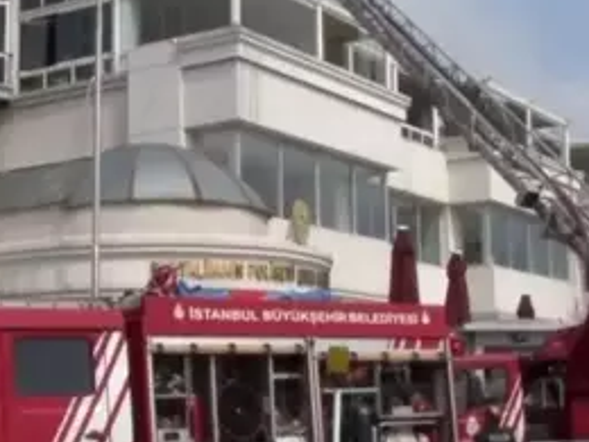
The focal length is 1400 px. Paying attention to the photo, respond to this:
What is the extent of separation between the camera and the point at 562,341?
19.7 m

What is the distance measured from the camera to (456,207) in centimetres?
3796

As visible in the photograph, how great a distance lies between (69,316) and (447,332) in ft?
15.5

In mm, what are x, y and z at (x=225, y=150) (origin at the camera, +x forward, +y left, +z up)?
(28764, 1423, 1442)

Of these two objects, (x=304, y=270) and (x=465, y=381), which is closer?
(x=465, y=381)

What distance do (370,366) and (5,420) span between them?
4.27 metres

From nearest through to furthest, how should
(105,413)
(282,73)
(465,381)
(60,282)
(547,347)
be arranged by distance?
1. (105,413)
2. (465,381)
3. (547,347)
4. (60,282)
5. (282,73)

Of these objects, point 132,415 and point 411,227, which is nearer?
point 132,415

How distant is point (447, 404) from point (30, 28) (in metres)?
21.7

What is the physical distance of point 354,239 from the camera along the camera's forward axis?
104 ft

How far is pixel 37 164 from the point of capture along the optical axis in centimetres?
3110

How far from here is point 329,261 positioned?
26.7 meters

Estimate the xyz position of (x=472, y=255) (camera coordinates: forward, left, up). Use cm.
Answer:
(3820, -483, -93)

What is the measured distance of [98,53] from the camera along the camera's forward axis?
26612 mm

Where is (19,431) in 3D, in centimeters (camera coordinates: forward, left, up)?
(1185, 236, -180)

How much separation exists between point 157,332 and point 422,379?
11.8 ft

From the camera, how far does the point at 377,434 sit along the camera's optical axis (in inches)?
572

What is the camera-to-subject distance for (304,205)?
98.1ft

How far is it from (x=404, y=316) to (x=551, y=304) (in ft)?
88.3

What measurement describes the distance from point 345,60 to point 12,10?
875cm

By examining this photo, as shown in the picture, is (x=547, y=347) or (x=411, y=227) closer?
(x=547, y=347)

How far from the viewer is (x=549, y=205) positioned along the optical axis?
1051 inches

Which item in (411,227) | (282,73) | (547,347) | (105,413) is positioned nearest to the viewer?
(105,413)
